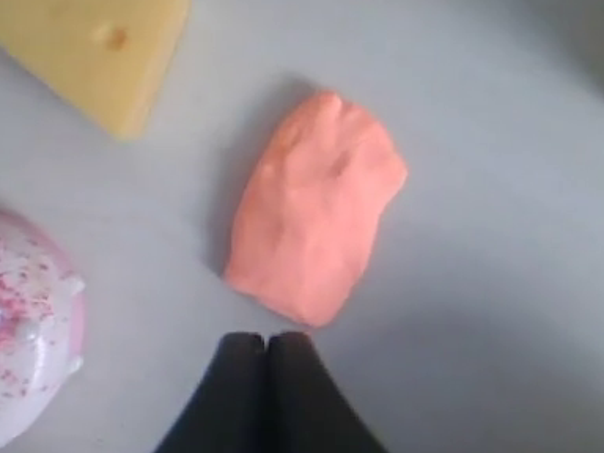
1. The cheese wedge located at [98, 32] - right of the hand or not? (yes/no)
no
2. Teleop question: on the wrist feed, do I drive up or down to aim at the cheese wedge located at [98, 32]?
up
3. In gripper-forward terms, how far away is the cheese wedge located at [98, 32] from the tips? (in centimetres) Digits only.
12.5
